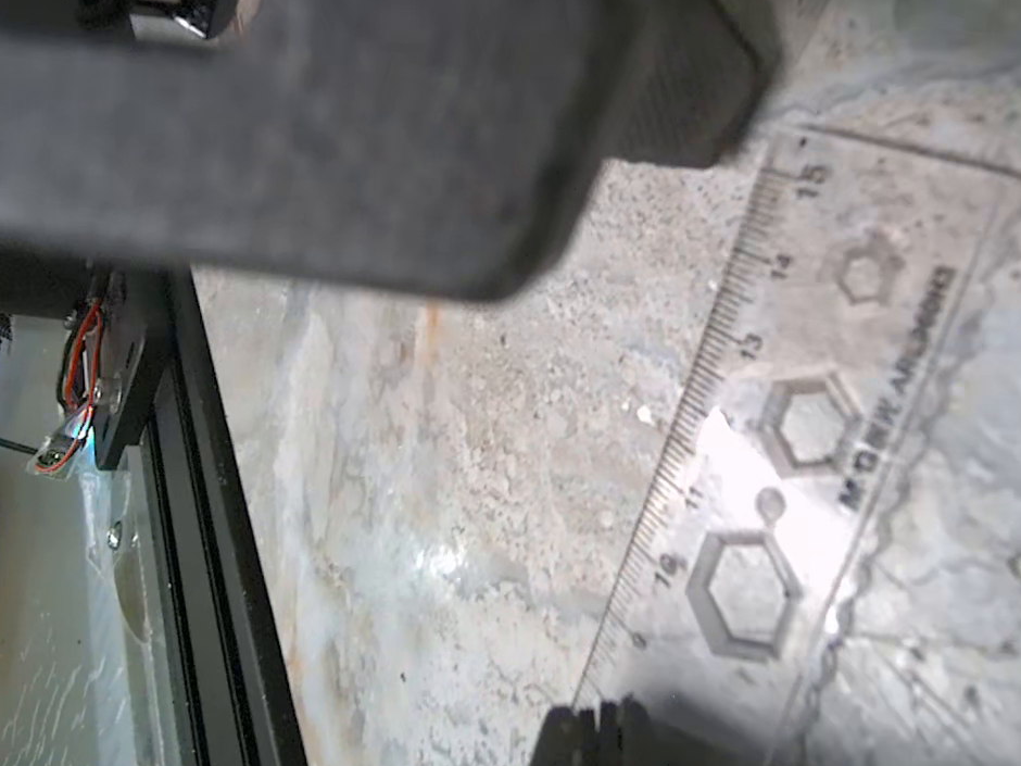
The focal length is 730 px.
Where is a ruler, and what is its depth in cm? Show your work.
Location: (872, 228)
Edge pixels: (673, 706), (909, 149)
Apparent span = √((909 - 673)² + (706 - 149)²) = 605 px
Real span ≈ 6.5 cm
Depth = focal length × real span / apparent span = 730 × 6.5 / 605 = 7.8 cm
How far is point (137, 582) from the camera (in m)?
0.242
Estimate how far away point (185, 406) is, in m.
0.239
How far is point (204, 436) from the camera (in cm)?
21.7
